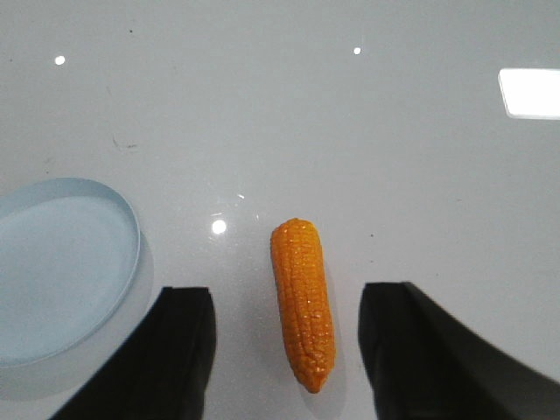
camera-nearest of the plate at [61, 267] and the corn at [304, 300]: The corn.
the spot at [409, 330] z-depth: 94 millimeters.
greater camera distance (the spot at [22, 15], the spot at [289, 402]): The spot at [22, 15].
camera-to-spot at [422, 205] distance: 415 millimeters.
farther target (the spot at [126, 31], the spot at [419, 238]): The spot at [126, 31].
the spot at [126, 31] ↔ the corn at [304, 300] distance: 468 millimeters.
